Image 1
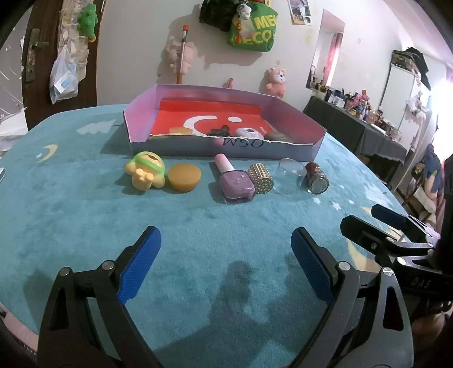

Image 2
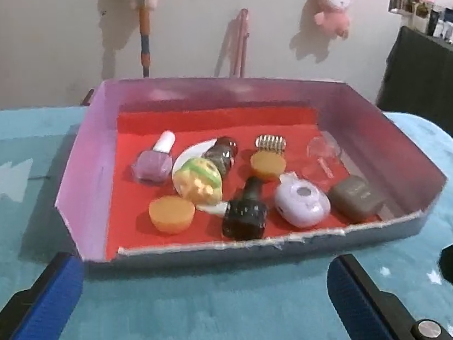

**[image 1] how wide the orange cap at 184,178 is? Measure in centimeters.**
3.6 centimetres.

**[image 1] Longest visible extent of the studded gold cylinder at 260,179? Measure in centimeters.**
3.8 centimetres.

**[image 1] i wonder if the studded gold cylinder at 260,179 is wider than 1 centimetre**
Yes.

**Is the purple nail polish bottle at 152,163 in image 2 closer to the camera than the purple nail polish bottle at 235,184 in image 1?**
No.

